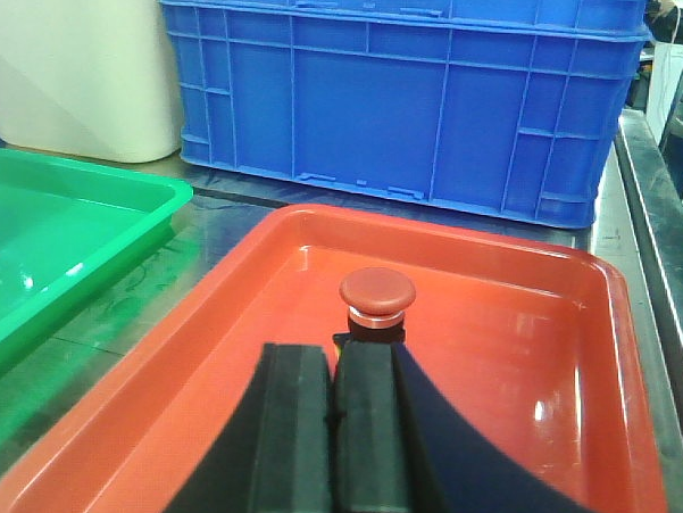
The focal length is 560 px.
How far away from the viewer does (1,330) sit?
12.55 inches

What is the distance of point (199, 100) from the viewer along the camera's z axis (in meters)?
0.558

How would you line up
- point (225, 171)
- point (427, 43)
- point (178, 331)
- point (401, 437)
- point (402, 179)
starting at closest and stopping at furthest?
point (401, 437)
point (178, 331)
point (427, 43)
point (402, 179)
point (225, 171)

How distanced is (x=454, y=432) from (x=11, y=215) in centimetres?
51.9

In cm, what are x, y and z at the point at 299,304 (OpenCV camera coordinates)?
(-3.0, 3.4, 39.5)

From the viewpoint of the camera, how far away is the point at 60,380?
0.330 meters

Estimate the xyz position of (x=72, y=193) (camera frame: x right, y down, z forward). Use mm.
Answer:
(-252, -59, 525)

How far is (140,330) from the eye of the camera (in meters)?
0.370

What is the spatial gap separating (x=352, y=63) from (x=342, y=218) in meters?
0.145

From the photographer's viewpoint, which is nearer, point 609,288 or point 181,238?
point 609,288

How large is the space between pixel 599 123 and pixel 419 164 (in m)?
0.150

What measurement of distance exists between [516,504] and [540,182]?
1.481 feet

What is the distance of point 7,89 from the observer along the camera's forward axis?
59.0cm

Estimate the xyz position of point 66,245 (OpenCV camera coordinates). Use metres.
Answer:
(-0.223, -0.009, 0.455)

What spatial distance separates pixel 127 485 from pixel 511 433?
0.194 meters

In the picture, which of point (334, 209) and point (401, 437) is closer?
point (401, 437)

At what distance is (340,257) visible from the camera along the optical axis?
448 millimetres

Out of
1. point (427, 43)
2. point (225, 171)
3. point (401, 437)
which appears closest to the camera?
point (401, 437)

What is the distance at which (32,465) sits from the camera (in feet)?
0.801

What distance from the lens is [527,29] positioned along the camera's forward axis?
0.426 metres

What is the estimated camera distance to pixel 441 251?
1.407 feet

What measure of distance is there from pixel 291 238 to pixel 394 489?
1.219 feet
